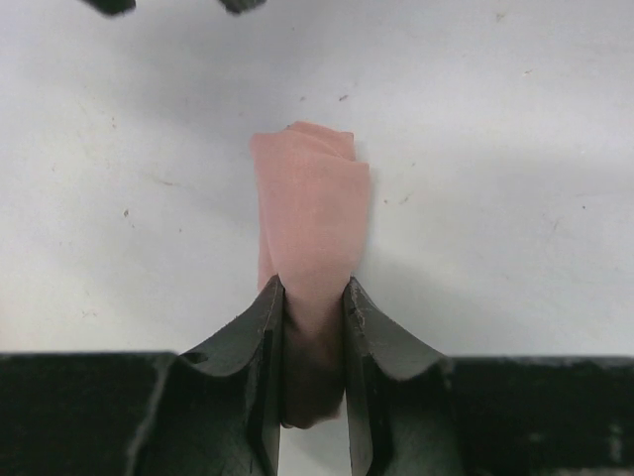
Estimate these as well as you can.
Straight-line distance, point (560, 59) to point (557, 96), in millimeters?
13 mm
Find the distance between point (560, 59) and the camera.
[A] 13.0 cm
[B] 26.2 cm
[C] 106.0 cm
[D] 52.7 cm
A
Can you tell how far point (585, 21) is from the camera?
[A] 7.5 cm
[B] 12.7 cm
B
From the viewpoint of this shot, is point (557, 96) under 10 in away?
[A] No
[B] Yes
B
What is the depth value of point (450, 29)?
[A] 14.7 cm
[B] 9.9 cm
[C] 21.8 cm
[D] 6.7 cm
A
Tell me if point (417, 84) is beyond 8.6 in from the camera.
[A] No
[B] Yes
A
